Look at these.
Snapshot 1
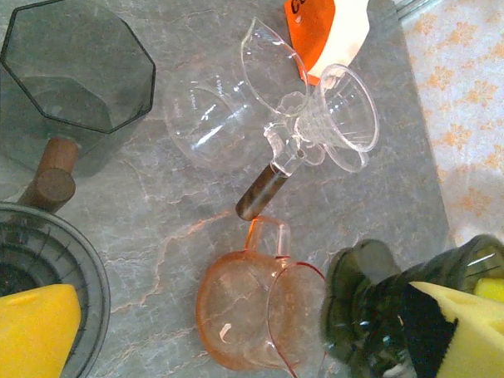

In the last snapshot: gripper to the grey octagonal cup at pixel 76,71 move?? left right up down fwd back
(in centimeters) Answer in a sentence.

To touch the grey octagonal cup at pixel 76,71, the robot must shift its gripper 9.0 cm left, 4.8 cm up and 11.8 cm forward.

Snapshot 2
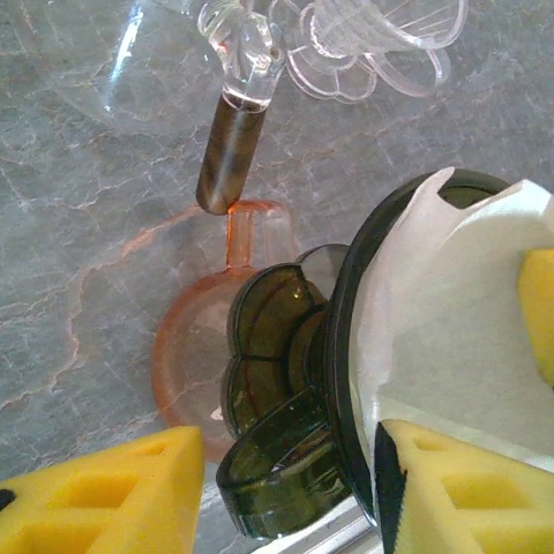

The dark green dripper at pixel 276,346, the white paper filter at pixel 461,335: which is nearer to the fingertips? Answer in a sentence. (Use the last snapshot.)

The jaws are nearer to one of the dark green dripper at pixel 276,346 and the white paper filter at pixel 461,335, namely the white paper filter.

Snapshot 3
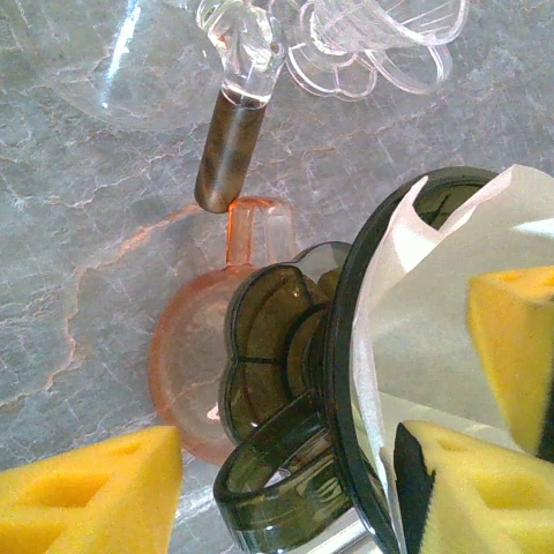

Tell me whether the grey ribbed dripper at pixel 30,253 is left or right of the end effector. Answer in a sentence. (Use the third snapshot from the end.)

The grey ribbed dripper at pixel 30,253 is positioned to the gripper's left.

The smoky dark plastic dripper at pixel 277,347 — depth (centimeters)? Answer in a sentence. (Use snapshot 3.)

The picture puts the smoky dark plastic dripper at pixel 277,347 at a depth of 16.5 cm.

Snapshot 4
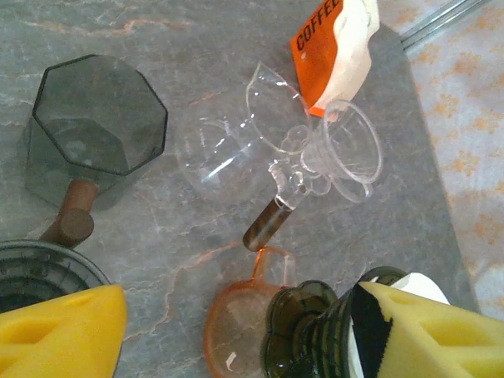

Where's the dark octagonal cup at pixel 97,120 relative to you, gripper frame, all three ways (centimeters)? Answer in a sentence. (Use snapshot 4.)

The three-part move needed to put the fingertips on the dark octagonal cup at pixel 97,120 is 8.7 cm left, 1.7 cm up and 12.7 cm forward.

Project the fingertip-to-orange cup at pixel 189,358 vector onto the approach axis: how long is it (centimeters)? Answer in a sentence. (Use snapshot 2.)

The forward offset of the orange cup at pixel 189,358 from the gripper's fingertips along the gripper's axis is 12.7 cm.

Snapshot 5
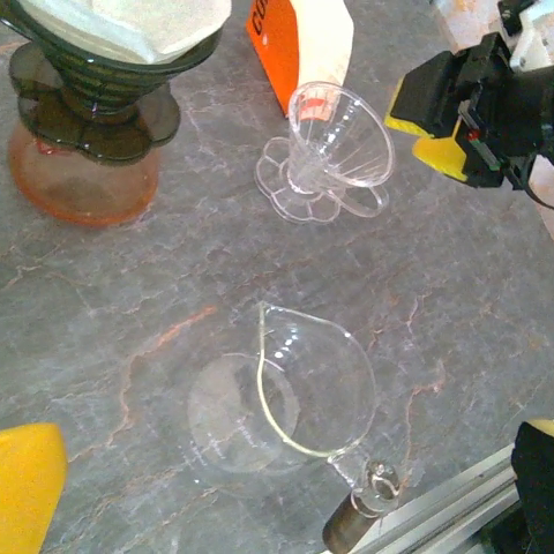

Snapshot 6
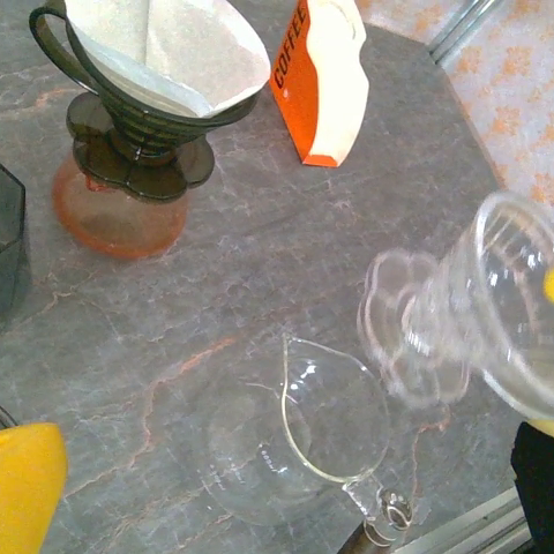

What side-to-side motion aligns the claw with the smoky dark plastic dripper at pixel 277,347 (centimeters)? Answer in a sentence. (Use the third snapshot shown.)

The left/right gap between the gripper fingers and the smoky dark plastic dripper at pixel 277,347 measures 0.4 cm left.

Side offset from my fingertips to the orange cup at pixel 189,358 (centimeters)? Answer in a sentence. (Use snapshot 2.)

Seen from the wrist camera, the orange cup at pixel 189,358 is offset from the fingertips by 5.2 cm left.

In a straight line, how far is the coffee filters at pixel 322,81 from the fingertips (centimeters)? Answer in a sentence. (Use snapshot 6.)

The coffee filters at pixel 322,81 are located 42.9 cm from the end effector's fingertips.

